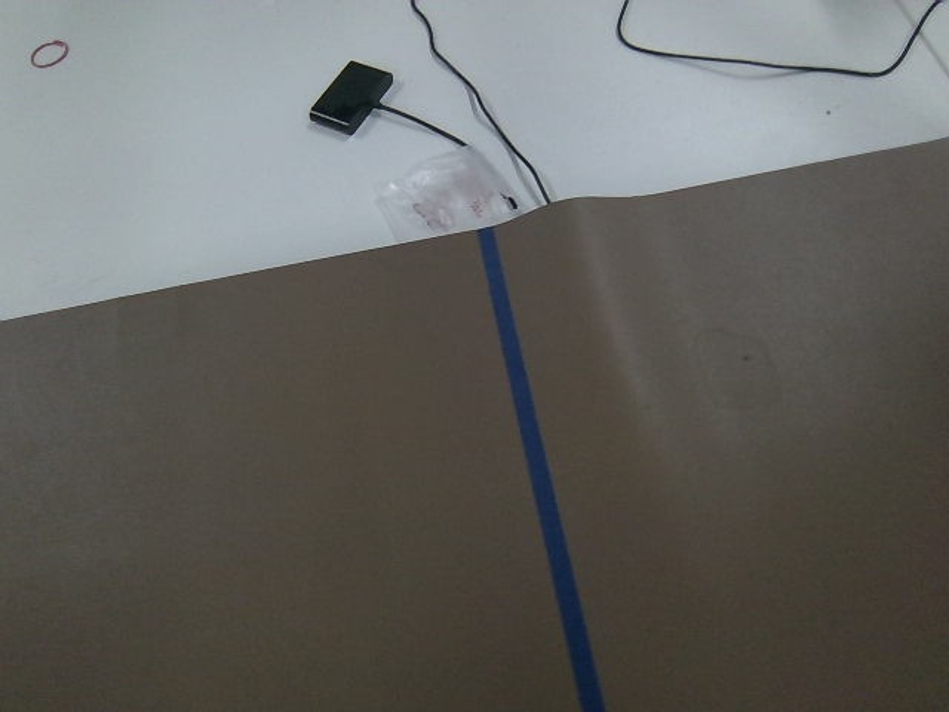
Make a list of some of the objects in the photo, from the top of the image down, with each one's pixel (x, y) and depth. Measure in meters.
- black electronic adapter: [358, 89], 0.614 m
- clear plastic bag: [457, 190], 0.561 m
- brown paper sheet: [307, 485], 0.363 m
- blue tape strip: [584, 672], 0.309 m

